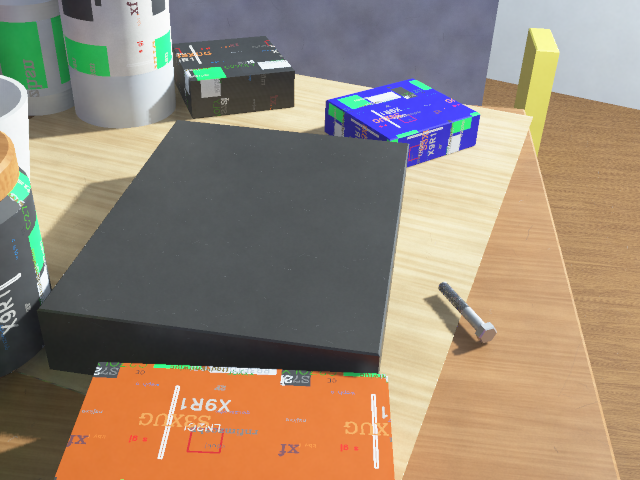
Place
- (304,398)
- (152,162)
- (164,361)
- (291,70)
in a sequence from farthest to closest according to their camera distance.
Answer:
1. (291,70)
2. (152,162)
3. (164,361)
4. (304,398)

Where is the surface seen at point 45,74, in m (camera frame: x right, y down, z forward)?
(-0.201, -0.121, 0.562)

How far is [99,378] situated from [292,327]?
0.269 feet

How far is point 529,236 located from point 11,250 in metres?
0.293

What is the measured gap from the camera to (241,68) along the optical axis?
585mm

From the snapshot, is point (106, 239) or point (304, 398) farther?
point (106, 239)

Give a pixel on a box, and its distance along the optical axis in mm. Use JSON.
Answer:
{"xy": [232, 76], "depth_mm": 573}

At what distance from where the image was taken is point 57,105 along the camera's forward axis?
579mm

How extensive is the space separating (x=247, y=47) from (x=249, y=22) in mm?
373

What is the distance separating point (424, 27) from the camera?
0.952m

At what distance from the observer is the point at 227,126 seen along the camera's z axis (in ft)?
1.608

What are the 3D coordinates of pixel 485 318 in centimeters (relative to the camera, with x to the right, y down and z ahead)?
(8.6, 4.1, 39.9)

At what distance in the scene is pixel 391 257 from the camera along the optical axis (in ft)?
1.235

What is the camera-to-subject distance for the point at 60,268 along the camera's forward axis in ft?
1.379

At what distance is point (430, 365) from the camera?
1.203ft

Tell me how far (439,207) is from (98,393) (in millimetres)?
257

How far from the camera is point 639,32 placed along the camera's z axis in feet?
8.993
